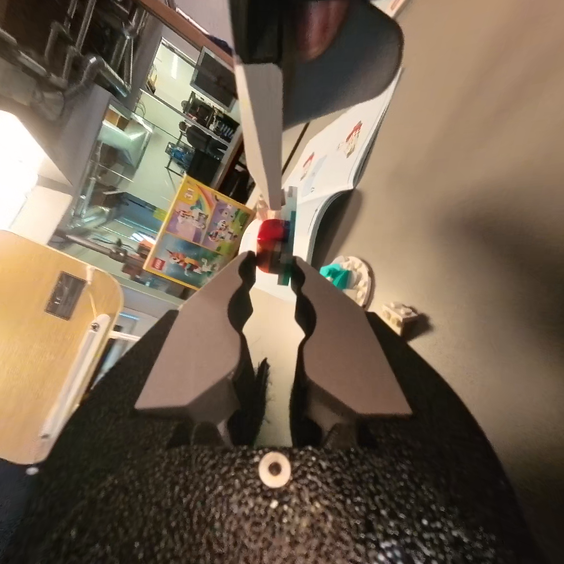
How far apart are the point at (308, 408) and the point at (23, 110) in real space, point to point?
about 16.4 ft
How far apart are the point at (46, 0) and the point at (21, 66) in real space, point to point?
about 3.2 ft
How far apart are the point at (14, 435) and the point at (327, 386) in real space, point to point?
about 1.9 ft
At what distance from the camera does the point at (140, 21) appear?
about 13.1 ft
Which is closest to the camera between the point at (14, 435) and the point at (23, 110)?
the point at (14, 435)
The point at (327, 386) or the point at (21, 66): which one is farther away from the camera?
the point at (21, 66)
